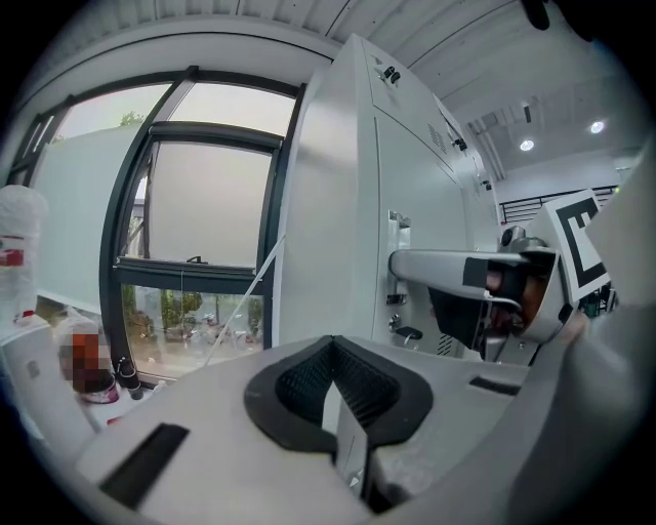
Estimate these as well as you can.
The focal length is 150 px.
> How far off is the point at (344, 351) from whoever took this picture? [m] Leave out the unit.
0.088
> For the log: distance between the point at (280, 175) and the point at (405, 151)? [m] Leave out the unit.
0.764
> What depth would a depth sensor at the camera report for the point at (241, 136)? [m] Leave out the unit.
0.683
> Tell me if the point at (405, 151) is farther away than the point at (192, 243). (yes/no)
No
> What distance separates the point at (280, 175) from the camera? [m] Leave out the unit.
0.775
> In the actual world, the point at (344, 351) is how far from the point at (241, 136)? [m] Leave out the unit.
1.107
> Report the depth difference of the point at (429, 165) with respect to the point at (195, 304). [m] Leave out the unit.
-0.521
